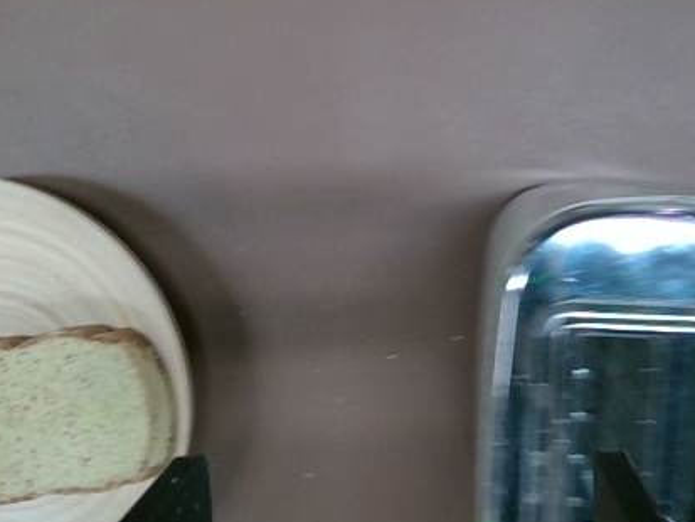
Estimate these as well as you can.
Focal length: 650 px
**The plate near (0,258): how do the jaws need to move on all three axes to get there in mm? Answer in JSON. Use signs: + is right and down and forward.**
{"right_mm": -293, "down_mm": -5, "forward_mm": 287}

